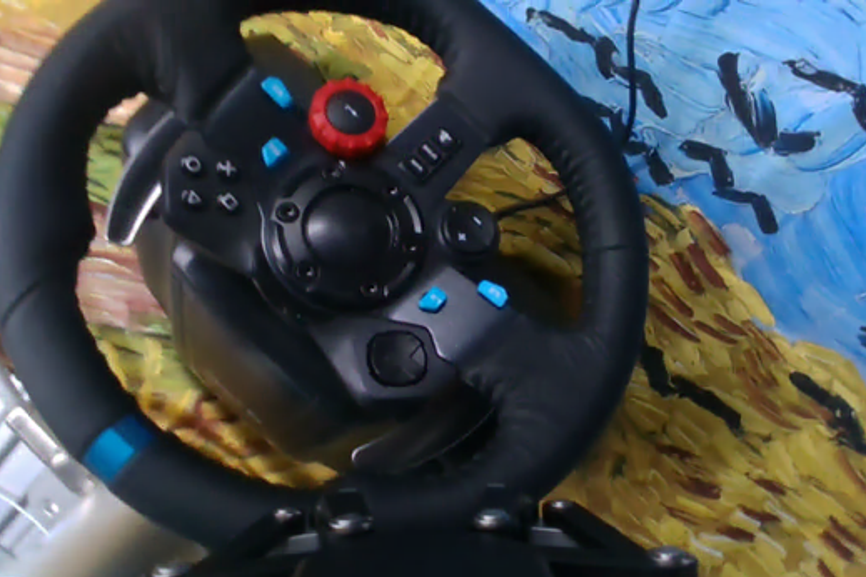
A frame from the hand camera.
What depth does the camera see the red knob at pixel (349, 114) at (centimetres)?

32.7 cm

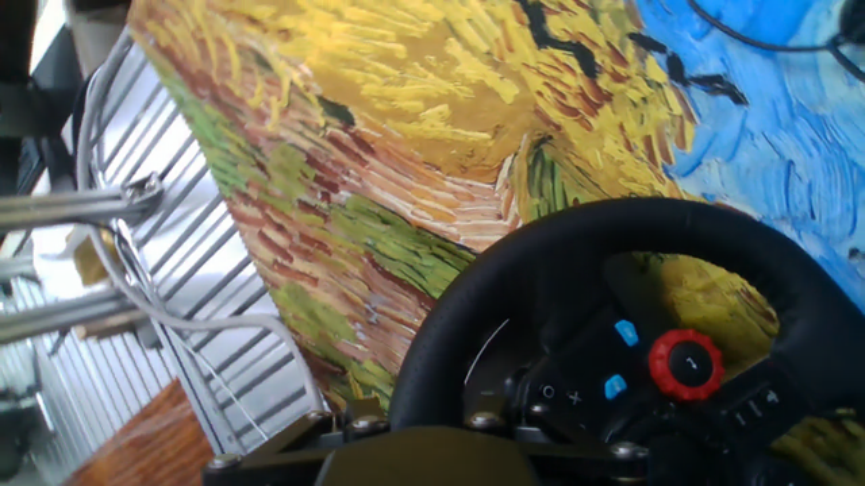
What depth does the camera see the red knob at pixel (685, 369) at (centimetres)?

29.6 cm

